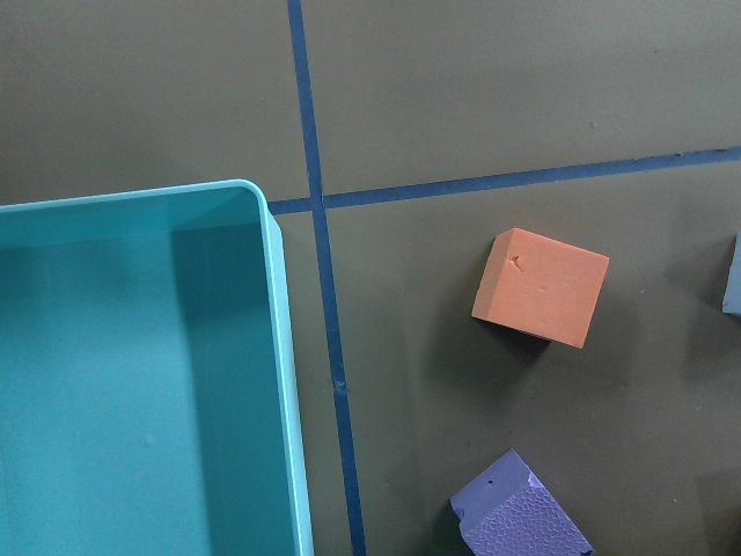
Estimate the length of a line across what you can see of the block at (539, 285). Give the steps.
Actual span ≈ 6.0 cm
Endpoints: (526, 331), (554, 239)
Apparent span = √((554 - 526)² + (331 - 239)²) = 96 px
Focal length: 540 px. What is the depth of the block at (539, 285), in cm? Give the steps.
Depth = focal length · actual span / apparent span = 540 · 6.0 / 96 = 33.8 cm
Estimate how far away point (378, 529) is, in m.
0.39
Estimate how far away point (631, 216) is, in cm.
39.5
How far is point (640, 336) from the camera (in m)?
0.39
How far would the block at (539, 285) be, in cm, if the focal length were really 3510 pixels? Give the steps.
Depth = focal length · actual span / apparent span = 3510 · 6.0 / 96 = 219.4 cm
